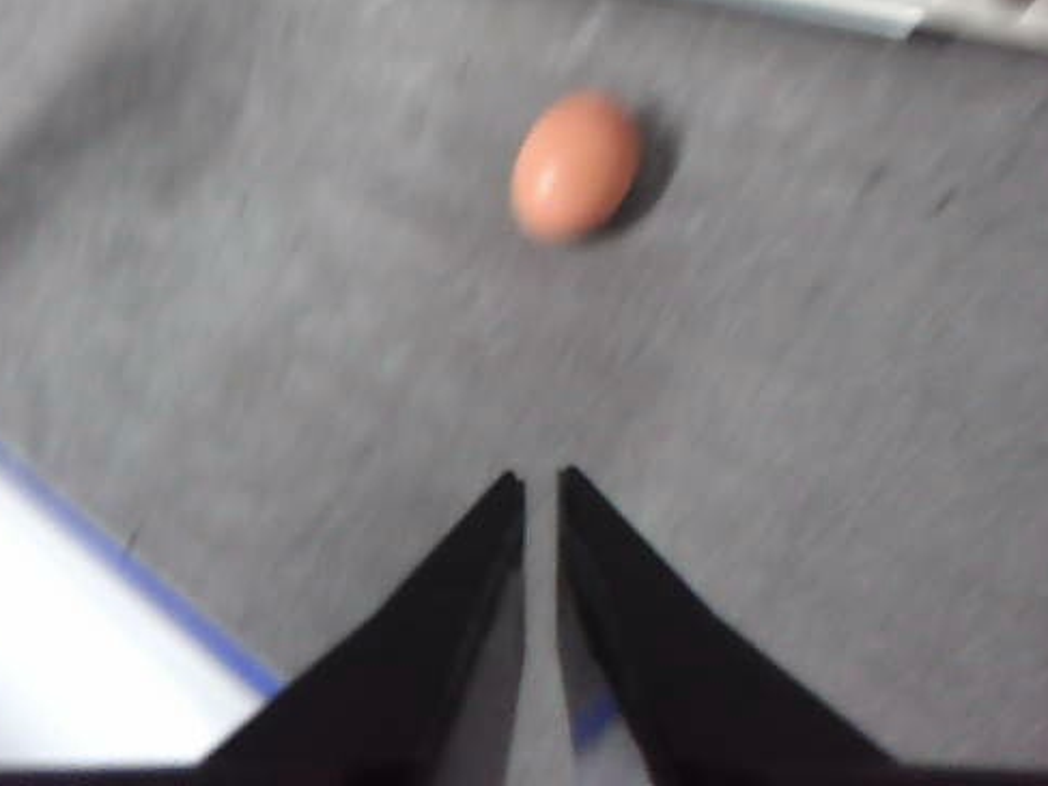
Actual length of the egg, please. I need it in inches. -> 2.4 in
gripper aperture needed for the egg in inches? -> 1.7 in
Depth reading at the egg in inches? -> 13.8 in
